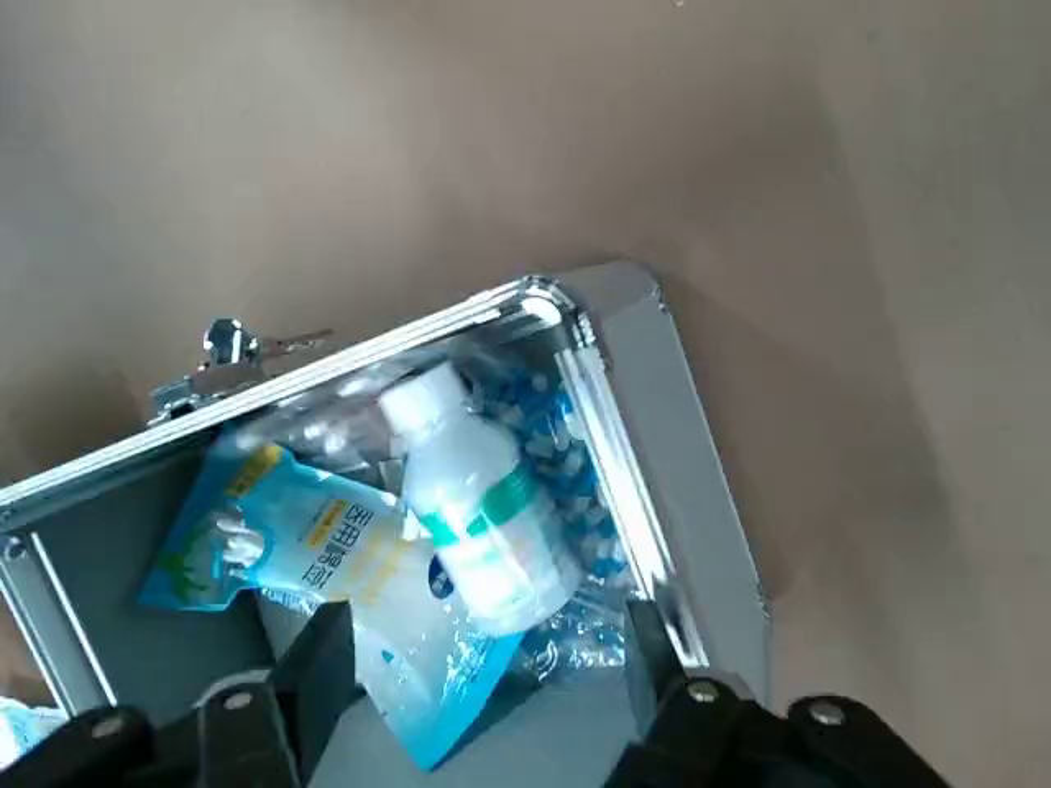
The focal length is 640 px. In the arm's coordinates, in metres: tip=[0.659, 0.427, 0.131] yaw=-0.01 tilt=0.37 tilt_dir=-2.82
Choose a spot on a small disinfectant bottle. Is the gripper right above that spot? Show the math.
Small disinfectant bottle: pixel (477, 517)
Where the gripper would land: (583, 496)
Error right in the image ≈ -0.029 m
Error up in the image ≈ 0.000 m
Image right, in the arm's axes = (cos(yaw), sin(yaw)) = (cos(-0.01), sin(-0.01)) = (1.000, -0.010)
Image up, in the arm's axes = (-sin(yaw), cos(yaw)) = (0.010, 1.000)
Move = error right * image right + error up * image up = -0.029 * (1.000, -0.010) + 0.000 * (0.010, 1.000) = (-0.029, 0.000) m
New position = tip + move = (0.659, 0.427) + (-0.029, 0.000) = (0.630, 0.427) m
Length of the move = sqrt((-0.029)^2 + 0.000^2) = 0.029 m
Lined up (within 0.02 m)? 0.029 >= 0.02, so no
